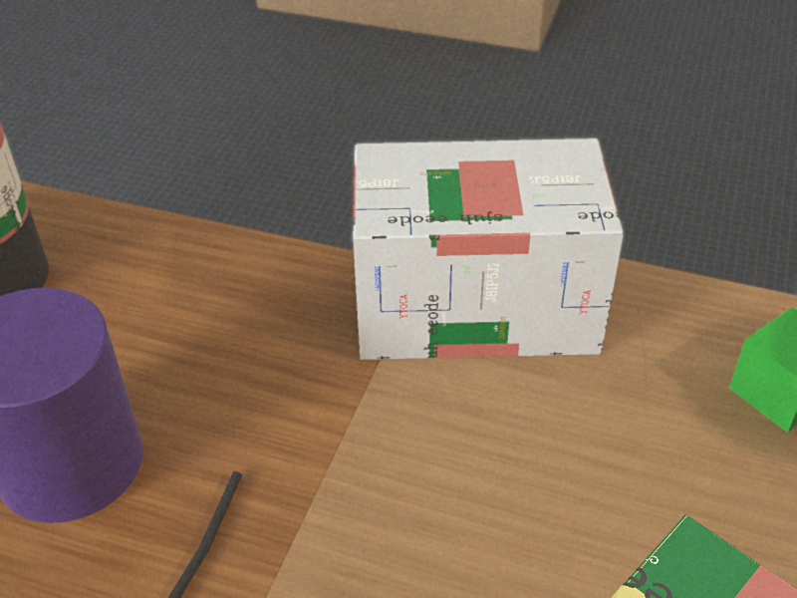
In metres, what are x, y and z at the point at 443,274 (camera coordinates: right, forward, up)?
(0.019, 0.434, 0.010)

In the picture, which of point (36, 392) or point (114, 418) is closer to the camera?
point (36, 392)

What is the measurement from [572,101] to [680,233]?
43.9 centimetres

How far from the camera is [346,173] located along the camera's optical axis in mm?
1921

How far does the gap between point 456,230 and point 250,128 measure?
1671 mm

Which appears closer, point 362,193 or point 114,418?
point 114,418

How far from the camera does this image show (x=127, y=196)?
74.02 inches

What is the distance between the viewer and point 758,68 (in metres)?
2.17

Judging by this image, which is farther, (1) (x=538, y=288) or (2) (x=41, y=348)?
(1) (x=538, y=288)

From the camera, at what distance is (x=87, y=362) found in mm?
374

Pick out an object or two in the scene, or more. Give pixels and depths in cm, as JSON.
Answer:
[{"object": "cylinder", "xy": [62, 409], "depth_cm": 37.0}]

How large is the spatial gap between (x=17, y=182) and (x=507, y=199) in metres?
0.23

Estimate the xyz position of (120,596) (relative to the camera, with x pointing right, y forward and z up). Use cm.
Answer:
(-10.6, 38.8, -11.3)

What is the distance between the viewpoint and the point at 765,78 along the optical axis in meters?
2.14

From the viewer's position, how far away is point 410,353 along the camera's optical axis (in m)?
0.47

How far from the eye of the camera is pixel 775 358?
0.43 m

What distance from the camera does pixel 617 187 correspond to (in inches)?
74.03

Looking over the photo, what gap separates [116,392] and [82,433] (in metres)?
0.02
